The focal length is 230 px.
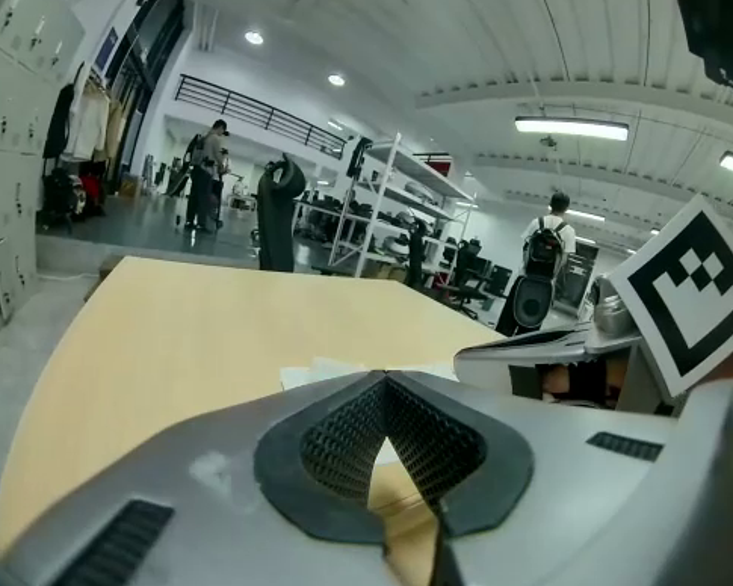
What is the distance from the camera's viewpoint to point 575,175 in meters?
2.364

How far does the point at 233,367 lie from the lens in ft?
0.943

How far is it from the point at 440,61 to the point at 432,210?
1.764 m

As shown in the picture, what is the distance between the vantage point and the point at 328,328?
472 millimetres

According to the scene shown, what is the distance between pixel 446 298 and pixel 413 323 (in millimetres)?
1585

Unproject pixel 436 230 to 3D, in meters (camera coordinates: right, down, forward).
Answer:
(1.166, -1.041, 3.617)

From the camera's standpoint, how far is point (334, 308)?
57.0 cm

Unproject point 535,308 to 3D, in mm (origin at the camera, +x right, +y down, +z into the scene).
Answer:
(1705, 206, 1998)

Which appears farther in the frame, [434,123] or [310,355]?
[434,123]

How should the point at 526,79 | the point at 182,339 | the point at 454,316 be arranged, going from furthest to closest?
the point at 526,79 → the point at 454,316 → the point at 182,339

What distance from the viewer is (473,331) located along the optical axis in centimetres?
68.1

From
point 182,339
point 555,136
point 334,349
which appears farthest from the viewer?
point 555,136

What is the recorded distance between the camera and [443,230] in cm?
358.6

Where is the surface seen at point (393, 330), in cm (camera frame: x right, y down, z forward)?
(6.5, 9.0, 54.8)

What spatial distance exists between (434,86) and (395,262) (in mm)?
2187

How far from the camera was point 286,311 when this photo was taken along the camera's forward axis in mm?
486

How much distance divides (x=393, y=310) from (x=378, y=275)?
201.1 centimetres

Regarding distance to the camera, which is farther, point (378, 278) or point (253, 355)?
point (378, 278)

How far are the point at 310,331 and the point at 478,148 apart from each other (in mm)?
4187

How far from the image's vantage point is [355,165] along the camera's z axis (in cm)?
237.0

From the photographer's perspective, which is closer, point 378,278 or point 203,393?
point 203,393

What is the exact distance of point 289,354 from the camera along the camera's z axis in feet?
1.166

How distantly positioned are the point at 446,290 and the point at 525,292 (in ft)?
3.029
